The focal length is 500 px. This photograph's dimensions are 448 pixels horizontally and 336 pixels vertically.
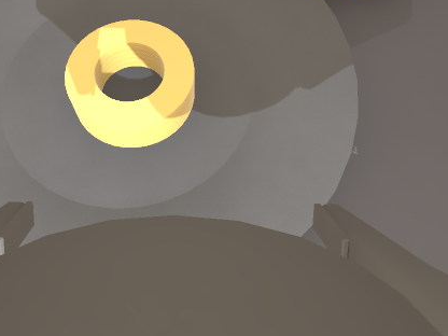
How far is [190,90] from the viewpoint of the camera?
0.219 meters

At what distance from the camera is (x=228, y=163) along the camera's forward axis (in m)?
0.226

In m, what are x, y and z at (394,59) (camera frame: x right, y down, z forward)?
(0.086, -0.055, 0.257)

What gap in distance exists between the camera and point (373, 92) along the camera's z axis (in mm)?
249

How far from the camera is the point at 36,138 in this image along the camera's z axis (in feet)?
0.744

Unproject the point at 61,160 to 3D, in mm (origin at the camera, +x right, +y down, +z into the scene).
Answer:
(-75, -3, 223)

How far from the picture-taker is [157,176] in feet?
0.730

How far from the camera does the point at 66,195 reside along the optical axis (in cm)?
21.7

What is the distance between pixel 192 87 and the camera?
223mm

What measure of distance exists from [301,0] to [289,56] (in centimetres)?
3.3

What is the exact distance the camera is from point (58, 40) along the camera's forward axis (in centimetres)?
24.9
